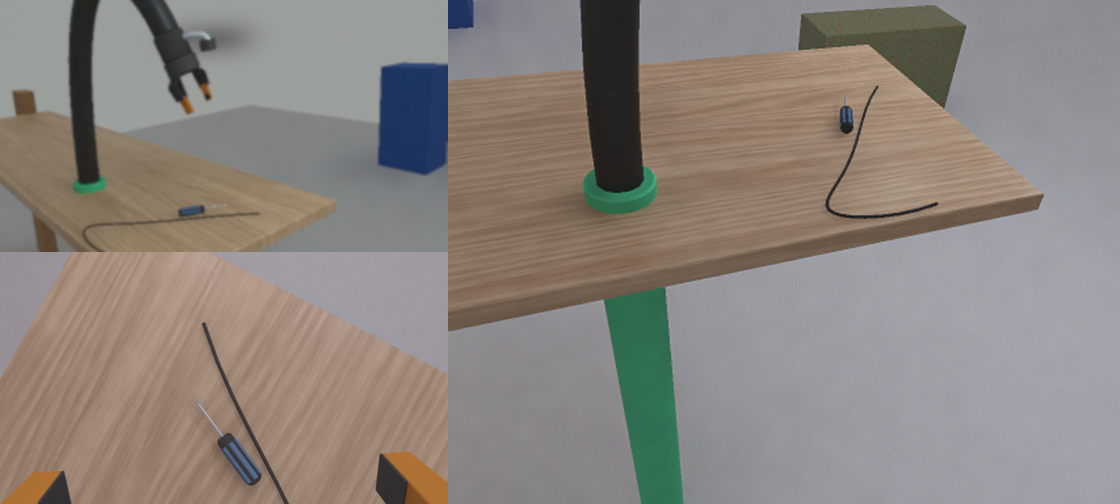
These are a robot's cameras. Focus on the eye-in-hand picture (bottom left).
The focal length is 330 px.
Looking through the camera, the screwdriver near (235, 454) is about 13.7 inches away.
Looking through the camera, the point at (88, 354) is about 15.1 inches away.
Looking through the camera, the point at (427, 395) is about 14.2 inches away.
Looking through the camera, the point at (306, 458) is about 14.3 inches away.
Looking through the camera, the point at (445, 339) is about 48.7 inches away.
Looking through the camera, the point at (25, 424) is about 15.1 inches away.
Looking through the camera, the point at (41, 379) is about 15.1 inches away.
